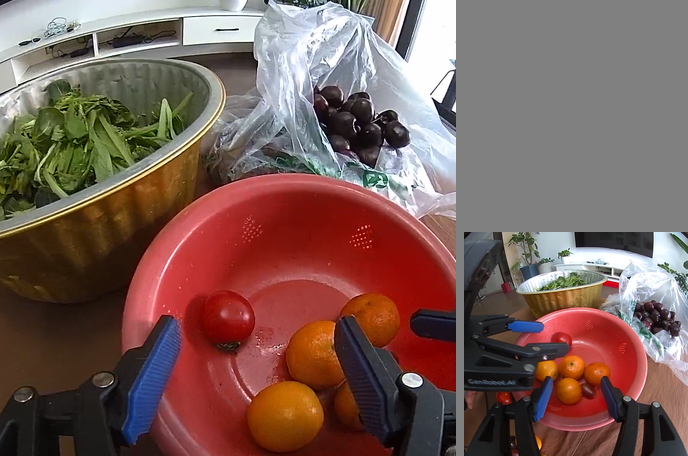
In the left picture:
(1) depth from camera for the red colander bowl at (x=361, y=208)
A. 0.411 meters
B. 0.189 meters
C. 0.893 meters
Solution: B. 0.189 meters
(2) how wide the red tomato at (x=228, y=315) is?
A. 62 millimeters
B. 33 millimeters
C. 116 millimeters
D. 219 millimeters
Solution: B. 33 millimeters
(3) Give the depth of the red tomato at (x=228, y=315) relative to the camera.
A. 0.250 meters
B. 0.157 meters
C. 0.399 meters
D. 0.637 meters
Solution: B. 0.157 meters
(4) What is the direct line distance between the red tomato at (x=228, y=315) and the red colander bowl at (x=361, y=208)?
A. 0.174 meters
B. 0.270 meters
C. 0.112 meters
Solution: C. 0.112 meters
